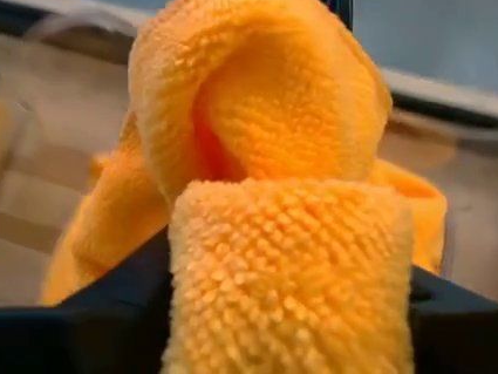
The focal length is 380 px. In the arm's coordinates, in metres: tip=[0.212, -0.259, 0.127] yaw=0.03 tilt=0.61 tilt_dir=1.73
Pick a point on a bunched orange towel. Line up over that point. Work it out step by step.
Bunched orange towel: pixel (271, 92)
Spot straight below the gripper: (255, 227)
Gap right in the picture ≈ 0.004 m
Gap up in the picture ≈ 0.028 m
Picture right, in the arm's axes = (cos(yaw), sin(yaw)) = (cos(0.03), sin(0.03)) = (1.000, 0.030)
Picture up, in the arm's axes = (-sin(yaw), cos(yaw)) = (-0.030, 1.000)
Move = gap right · picture right + gap up · picture up = 0.004 · (1.000, 0.030) + 0.028 · (-0.030, 1.000) = (0.003, 0.028) m
Goal = tip + move = (0.212, -0.259) + (0.003, 0.028) = (0.215, -0.231) m
Length of the move = √(0.003² + 0.028²) = 0.028 m
Lined up before moving (within 0.02 m)? 0.028 ≥ 0.02, so no
